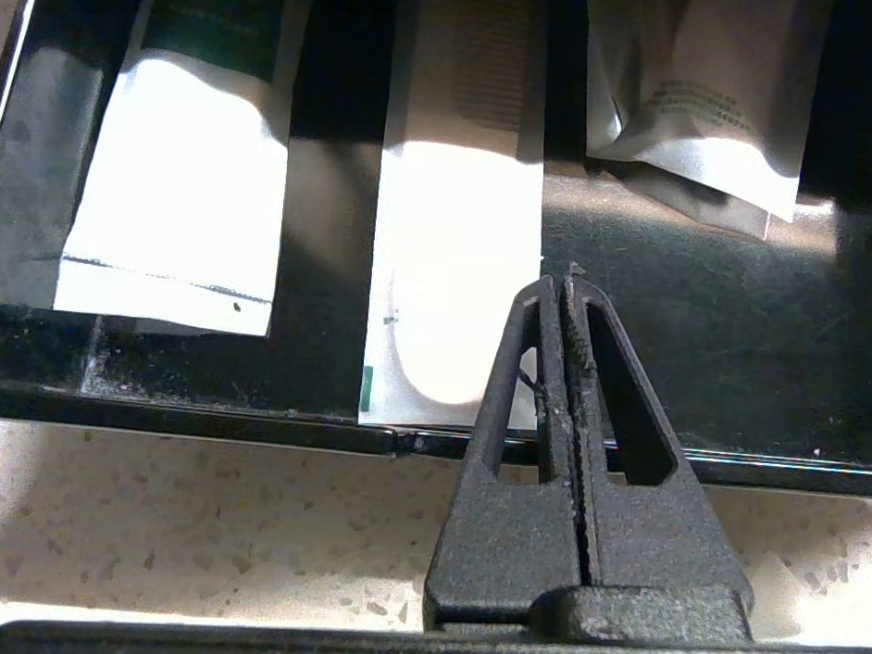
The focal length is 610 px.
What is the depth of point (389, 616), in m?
0.137
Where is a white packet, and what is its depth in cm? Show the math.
Position in the image: (703, 53)
Endpoints: (588, 102), (810, 104)
Span in the image = √((810 - 588)² + (104 - 102)²) = 222 px
True span ≈ 5.7 cm
Distance = focal length × true span / span in the image = 610 × 5.7 / 222 = 15.7 cm
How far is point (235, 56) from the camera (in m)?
0.137
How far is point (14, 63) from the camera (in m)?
0.110
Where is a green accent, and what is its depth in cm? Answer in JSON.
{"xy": [214, 22], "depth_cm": 13.6}
